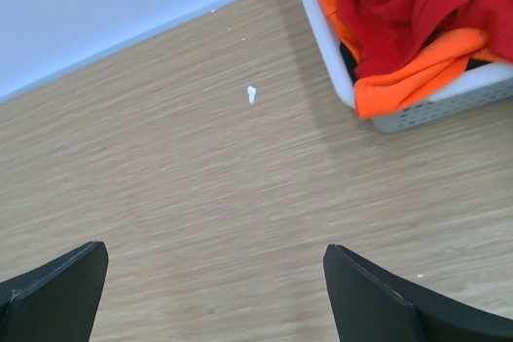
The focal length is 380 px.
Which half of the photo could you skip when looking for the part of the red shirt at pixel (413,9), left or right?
left
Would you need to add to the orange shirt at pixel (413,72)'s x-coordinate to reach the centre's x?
no
